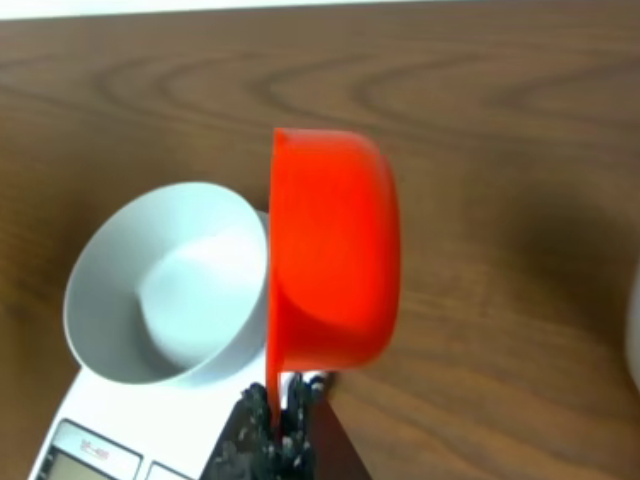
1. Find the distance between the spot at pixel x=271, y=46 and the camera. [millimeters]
499 millimeters or so.
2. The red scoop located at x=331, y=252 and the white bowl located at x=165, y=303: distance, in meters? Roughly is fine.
Best guess: 0.26 meters.
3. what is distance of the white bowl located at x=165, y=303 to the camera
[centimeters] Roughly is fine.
Roughly 33 centimeters.
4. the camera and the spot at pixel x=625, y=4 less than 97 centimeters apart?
Yep
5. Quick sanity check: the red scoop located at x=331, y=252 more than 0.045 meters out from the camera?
Yep
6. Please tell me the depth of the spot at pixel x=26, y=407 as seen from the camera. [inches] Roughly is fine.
Roughly 14 inches.
